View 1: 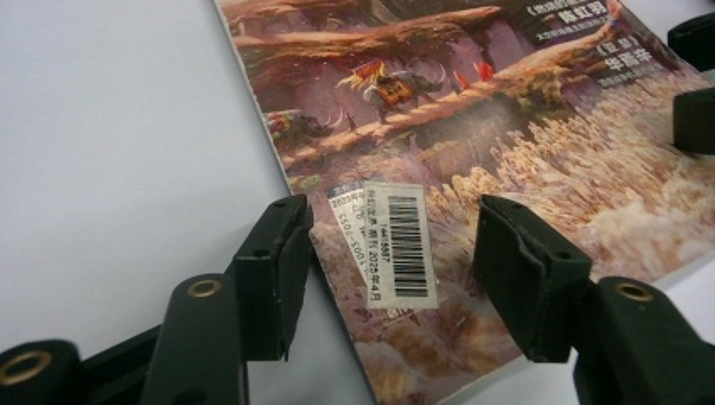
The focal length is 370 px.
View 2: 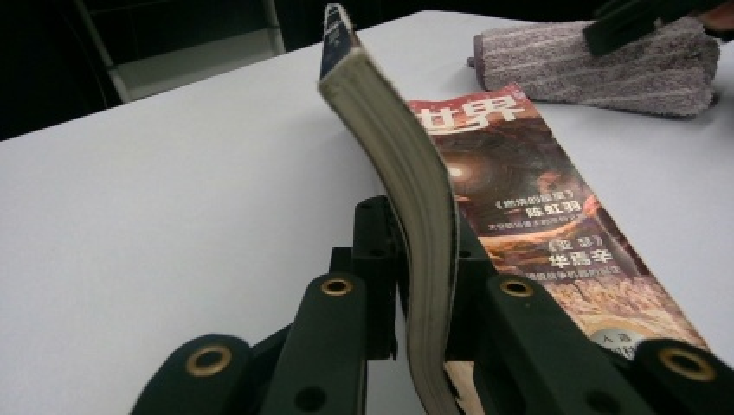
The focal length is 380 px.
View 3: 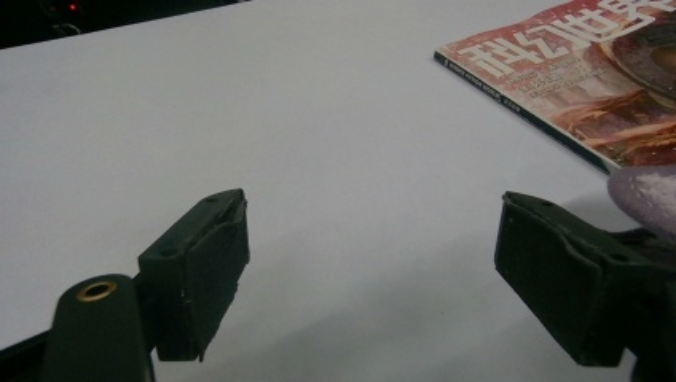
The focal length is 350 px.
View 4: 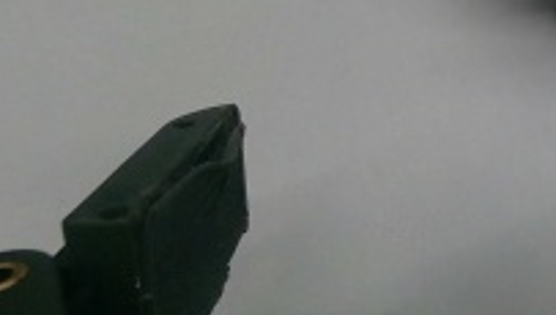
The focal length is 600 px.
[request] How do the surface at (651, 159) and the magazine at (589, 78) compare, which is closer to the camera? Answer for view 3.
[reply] Pretty sure it's the surface at (651, 159).
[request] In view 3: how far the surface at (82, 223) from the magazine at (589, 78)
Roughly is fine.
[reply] I'd say 0.28 metres.
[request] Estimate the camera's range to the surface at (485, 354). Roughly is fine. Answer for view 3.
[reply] About 0.11 metres from the camera.
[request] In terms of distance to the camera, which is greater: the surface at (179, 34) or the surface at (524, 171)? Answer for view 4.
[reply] The surface at (179, 34) lies farther out.
